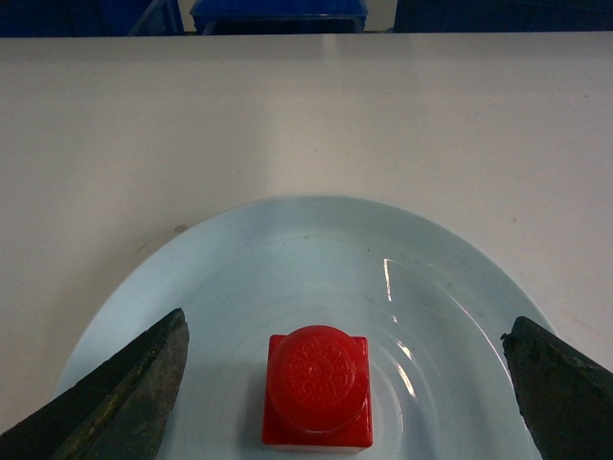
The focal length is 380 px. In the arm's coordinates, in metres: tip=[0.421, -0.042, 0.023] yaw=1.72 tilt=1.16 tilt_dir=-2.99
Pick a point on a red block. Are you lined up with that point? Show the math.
Red block: at (317, 389)
Going straight down, the gripper lands at: (347, 327)
Error right in the image ≈ -0.007 m
Error up in the image ≈ -0.016 m
Image right, in the arm's axes = (cos(yaw), sin(yaw)) = (cos(1.72), sin(1.72)) = (-0.149, 0.989)
Image up, in the arm's axes = (-sin(yaw), cos(yaw)) = (-0.989, -0.149)
Move = error right × image right + error up × image up = -0.007 × (-0.149, 0.989) + (-0.016) × (-0.989, -0.149) = (0.017, -0.005) m
Target = tip + move = (0.421, -0.042) + (0.017, -0.005) = (0.438, -0.047) m
Length of the move = √(0.017² + (-0.005)²) = 0.018 m
Lined up (within 0.02 m)? 0.018 < 0.02, so yes
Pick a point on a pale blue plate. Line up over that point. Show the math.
Pale blue plate: at (286, 260)
Going straight down, the gripper lands at: (347, 327)
Error right in the image ≈ -0.022 m
Error up in the image ≈ 0.053 m
Image right, in the arm's axes = (cos(yaw), sin(yaw)) = (cos(1.72), sin(1.72)) = (-0.149, 0.989)
Image up, in the arm's axes = (-sin(yaw), cos(yaw)) = (-0.989, -0.149)
Move = error right × image right + error up × image up = -0.022 × (-0.149, 0.989) + 0.053 × (-0.989, -0.149) = (-0.049, -0.030) m
Target = tip + move = (0.421, -0.042) + (-0.049, -0.030) = (0.372, -0.072) m
Length of the move = √((-0.049)² + (-0.030)²) = 0.057 m
Lined up to begin with (within 0.02 m)? 0.057 ≥ 0.02, so no
